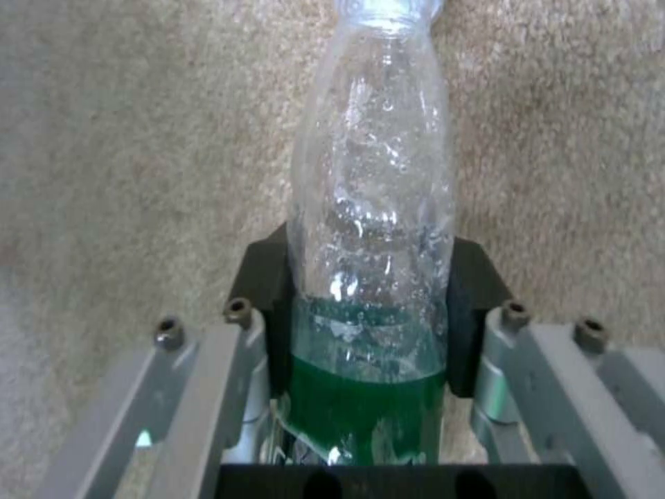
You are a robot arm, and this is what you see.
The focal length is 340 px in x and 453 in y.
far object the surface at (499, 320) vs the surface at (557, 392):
the surface at (499, 320)
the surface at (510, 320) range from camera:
3.3 in
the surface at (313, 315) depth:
3.8 in
